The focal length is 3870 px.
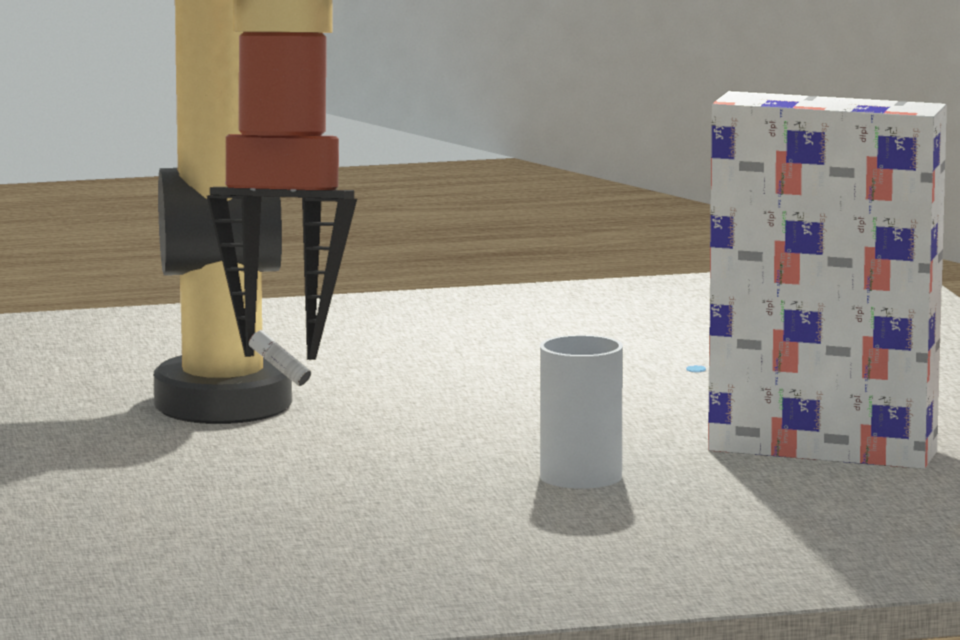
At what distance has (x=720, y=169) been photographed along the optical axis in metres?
3.135

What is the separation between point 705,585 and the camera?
2860 millimetres

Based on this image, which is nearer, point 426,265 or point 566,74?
point 426,265

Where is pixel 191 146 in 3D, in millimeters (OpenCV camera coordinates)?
(-242, -145, 3240)

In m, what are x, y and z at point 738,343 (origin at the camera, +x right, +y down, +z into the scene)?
(0.212, 0.019, 3.166)

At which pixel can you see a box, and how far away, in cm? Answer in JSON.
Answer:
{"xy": [826, 278], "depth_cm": 313.0}

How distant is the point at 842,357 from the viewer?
3.142 m

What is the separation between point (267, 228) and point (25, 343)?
0.384 metres

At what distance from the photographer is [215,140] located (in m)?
3.232

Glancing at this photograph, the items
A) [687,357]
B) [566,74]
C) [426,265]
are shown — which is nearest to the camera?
[687,357]

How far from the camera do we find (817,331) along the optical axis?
3143 millimetres

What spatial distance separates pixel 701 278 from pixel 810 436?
0.619m

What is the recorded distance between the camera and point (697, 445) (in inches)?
126.50

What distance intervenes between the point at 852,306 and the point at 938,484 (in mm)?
160

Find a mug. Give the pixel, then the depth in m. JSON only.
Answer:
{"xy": [581, 411], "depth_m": 3.081}

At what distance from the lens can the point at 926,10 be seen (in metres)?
6.910

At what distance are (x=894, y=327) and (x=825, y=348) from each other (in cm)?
6.1

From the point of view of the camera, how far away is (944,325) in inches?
141.36

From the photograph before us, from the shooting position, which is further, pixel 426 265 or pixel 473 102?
pixel 473 102
